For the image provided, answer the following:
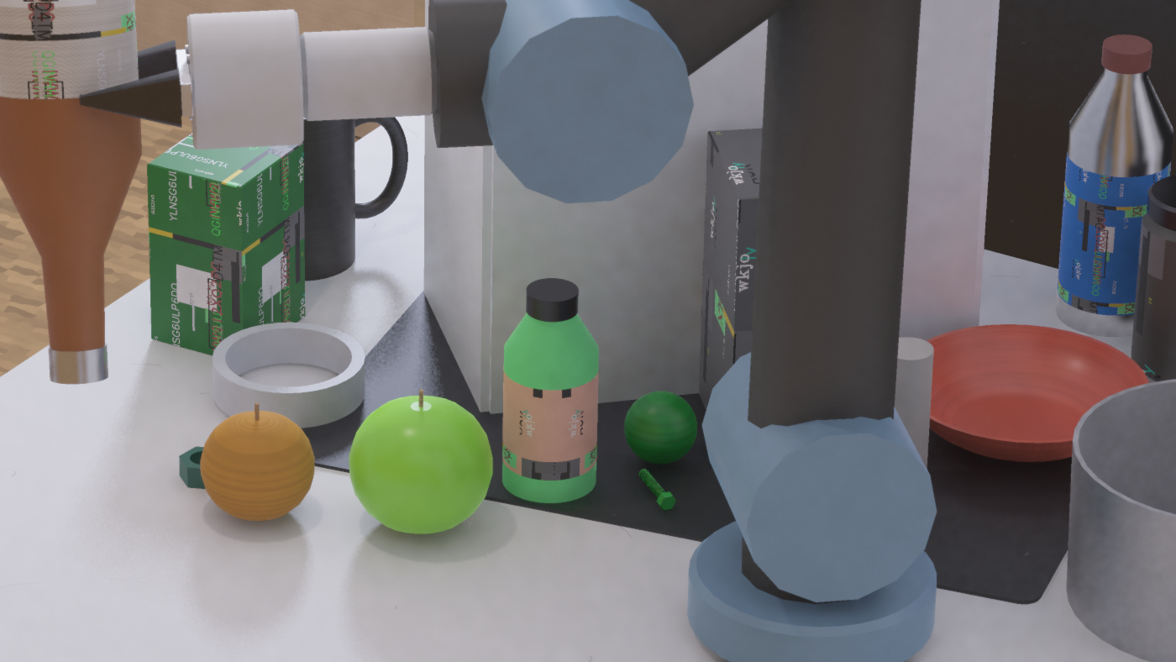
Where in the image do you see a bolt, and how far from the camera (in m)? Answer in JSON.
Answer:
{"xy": [658, 491], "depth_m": 2.802}

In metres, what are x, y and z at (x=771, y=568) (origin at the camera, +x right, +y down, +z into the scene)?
(0.099, 0.127, 2.600)

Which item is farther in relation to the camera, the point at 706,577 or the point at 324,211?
the point at 324,211

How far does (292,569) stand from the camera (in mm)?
2732

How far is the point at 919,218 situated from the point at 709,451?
0.293 metres

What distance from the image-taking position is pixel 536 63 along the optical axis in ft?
7.912

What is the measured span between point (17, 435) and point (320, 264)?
0.888 feet

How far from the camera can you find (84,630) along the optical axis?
266.9cm

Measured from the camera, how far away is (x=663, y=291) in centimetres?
288.6

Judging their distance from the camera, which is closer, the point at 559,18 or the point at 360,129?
the point at 559,18

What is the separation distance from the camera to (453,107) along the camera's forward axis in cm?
243.9

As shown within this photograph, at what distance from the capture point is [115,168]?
2437mm

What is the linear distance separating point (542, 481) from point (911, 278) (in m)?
0.283

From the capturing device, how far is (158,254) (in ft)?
9.666

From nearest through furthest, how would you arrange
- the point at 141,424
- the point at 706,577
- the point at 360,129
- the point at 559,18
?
the point at 559,18 → the point at 706,577 → the point at 141,424 → the point at 360,129

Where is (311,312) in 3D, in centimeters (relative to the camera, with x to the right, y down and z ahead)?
(-17.2, -1.2, 301.4)

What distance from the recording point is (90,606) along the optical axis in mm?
2691

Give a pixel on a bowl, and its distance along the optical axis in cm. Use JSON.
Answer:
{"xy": [1021, 388], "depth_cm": 292.4}

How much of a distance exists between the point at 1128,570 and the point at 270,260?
601 mm
